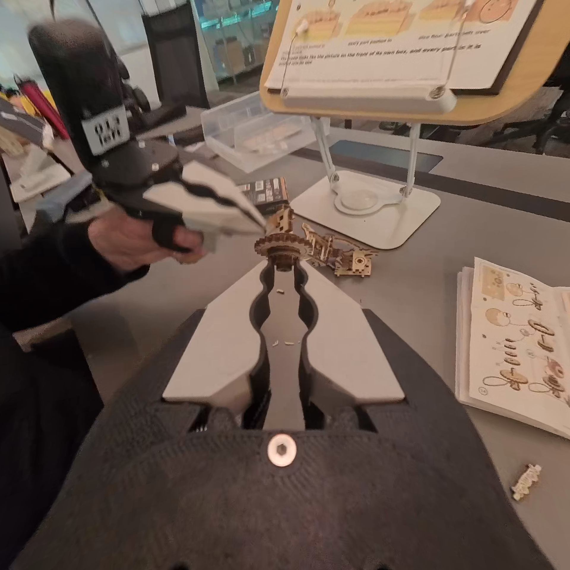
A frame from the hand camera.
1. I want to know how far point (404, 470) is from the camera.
Close to 47 millimetres.
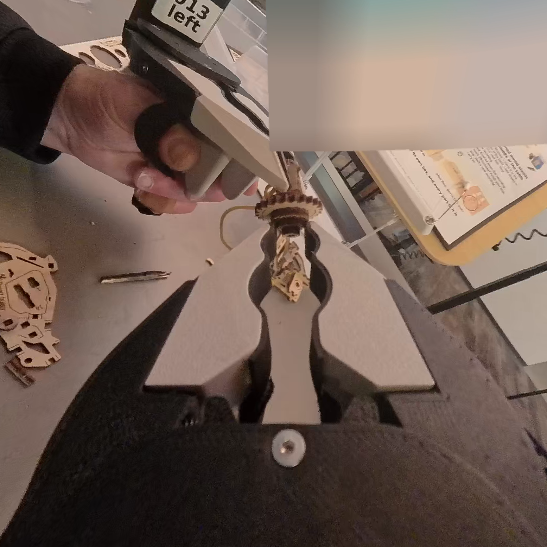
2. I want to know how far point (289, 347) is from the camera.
Close to 338 millimetres.
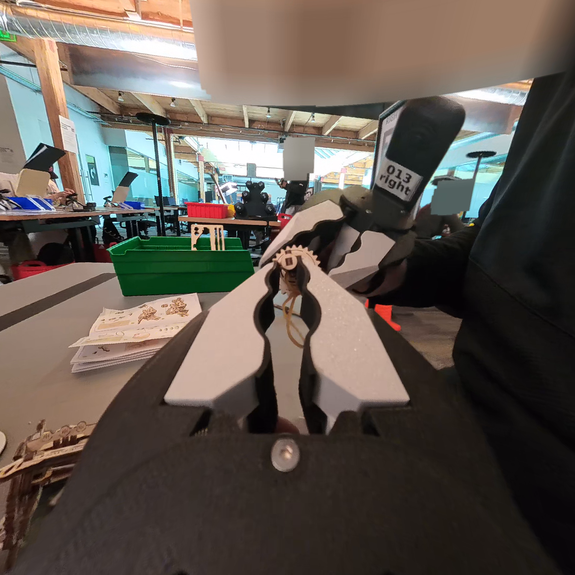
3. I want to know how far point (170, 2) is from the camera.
Close to 3087 millimetres.
